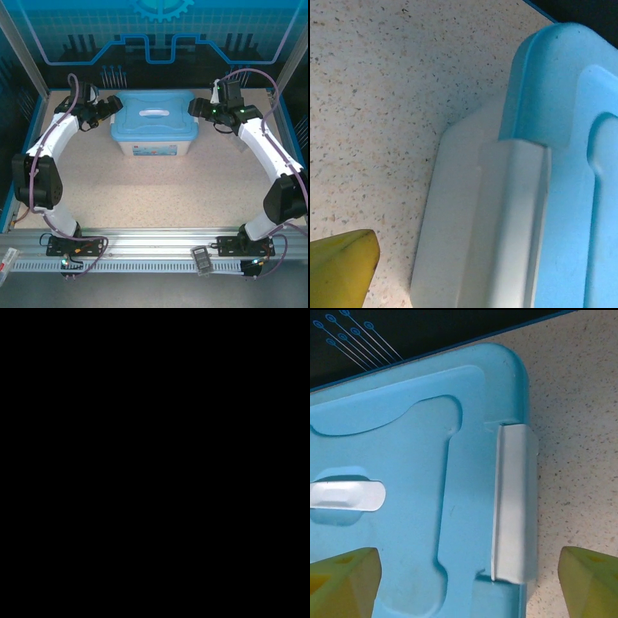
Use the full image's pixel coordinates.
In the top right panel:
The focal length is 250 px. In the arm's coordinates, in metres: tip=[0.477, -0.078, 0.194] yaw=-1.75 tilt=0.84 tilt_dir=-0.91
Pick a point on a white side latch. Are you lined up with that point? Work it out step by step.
White side latch: pixel (504, 212)
Going straight down, the gripper lands at: (495, 243)
Offset right in the picture ≈ 0.005 m
Offset up in the picture ≈ 0.012 m
Picture right, in the arm's axes = (cos(yaw), sin(yaw)) = (cos(-1.75), sin(-1.75)) = (-0.178, -0.984)
Picture up, in the arm's axes = (-sin(yaw), cos(yaw)) = (0.984, -0.178)
Move = offset right * picture right + offset up * picture up = 0.005 * (-0.178, -0.984) + 0.012 * (0.984, -0.178) = (0.011, -0.007) m
Target = tip + move = (0.477, -0.078) + (0.011, -0.007) = (0.488, -0.085) m
Distance to move = sqrt(0.011^2 + (-0.007)^2) = 0.013 m
Lined up (within 0.02 m)? 0.013 < 0.02, so yes
